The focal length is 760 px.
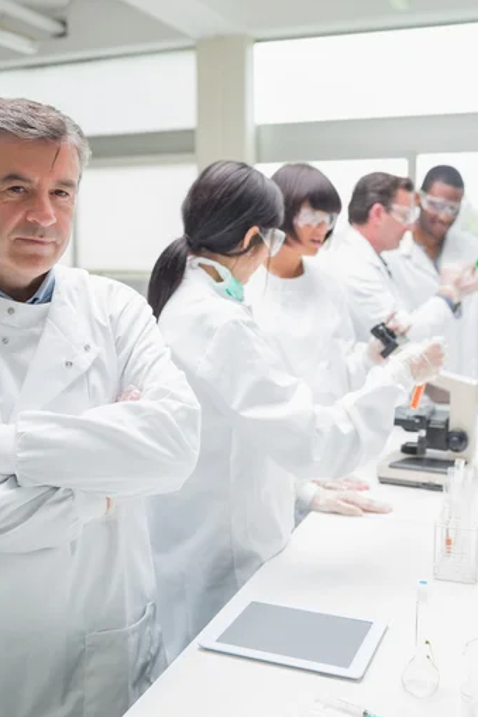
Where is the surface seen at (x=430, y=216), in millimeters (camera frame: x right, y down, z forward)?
(987, -730, 3935)

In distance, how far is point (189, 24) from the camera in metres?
4.76

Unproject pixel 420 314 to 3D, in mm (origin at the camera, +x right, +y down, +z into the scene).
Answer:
(798, -195, 3361)

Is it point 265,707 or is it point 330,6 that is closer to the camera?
point 265,707

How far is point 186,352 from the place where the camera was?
1.71 metres

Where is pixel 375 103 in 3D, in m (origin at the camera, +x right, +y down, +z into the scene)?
(0.89, -1.65, 4.95)

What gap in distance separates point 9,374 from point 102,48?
4.57 m

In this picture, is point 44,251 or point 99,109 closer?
point 44,251

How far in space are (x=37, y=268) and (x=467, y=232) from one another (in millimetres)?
3194

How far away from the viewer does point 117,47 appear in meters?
5.31

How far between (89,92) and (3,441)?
5.01 metres

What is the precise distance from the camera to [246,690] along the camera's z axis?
1.23 m

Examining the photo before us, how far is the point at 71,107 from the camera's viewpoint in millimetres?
5820

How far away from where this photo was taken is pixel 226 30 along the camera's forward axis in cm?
487

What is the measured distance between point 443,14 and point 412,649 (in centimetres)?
413

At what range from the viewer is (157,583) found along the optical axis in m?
1.88

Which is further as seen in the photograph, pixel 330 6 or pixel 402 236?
pixel 330 6

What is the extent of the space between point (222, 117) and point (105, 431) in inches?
163

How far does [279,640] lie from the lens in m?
1.38

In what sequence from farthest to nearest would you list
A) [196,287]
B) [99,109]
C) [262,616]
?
[99,109] > [196,287] > [262,616]

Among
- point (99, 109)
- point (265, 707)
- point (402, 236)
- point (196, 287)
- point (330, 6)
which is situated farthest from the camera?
point (99, 109)

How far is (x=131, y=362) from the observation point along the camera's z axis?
5.10 ft

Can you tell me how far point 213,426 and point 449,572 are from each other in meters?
0.61
